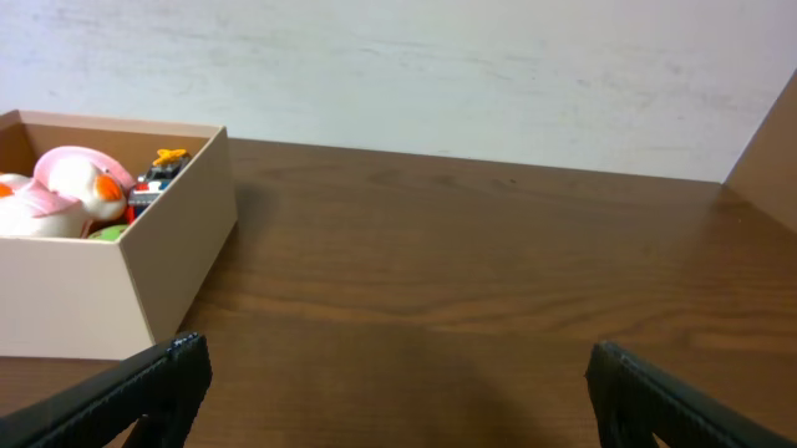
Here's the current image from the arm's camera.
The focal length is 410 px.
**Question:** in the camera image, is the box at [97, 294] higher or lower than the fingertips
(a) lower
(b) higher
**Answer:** b

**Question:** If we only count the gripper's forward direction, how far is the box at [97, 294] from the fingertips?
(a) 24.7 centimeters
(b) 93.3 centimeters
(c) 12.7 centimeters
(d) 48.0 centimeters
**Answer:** c

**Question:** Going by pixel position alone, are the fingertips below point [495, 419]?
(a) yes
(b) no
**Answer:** b

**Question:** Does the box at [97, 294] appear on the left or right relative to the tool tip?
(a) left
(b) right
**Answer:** a

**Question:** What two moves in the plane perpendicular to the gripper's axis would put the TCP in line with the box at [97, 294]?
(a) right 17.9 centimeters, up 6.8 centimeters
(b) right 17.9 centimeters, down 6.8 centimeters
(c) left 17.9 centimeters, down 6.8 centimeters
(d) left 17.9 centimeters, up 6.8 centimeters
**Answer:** c

